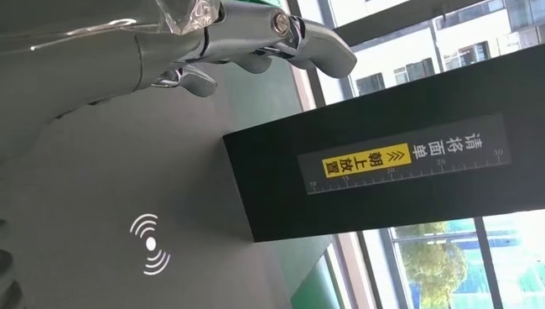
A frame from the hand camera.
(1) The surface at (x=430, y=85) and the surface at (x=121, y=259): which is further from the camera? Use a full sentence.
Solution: Between the surface at (x=121, y=259) and the surface at (x=430, y=85), the one that lies farther from the camera is the surface at (x=430, y=85).
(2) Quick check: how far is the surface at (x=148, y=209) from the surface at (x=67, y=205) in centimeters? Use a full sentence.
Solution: distance from the surface at (x=148, y=209) to the surface at (x=67, y=205) is roughly 7.8 cm
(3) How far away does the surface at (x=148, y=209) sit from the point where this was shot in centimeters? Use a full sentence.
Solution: The surface at (x=148, y=209) has a depth from the camera of 31.6 cm.
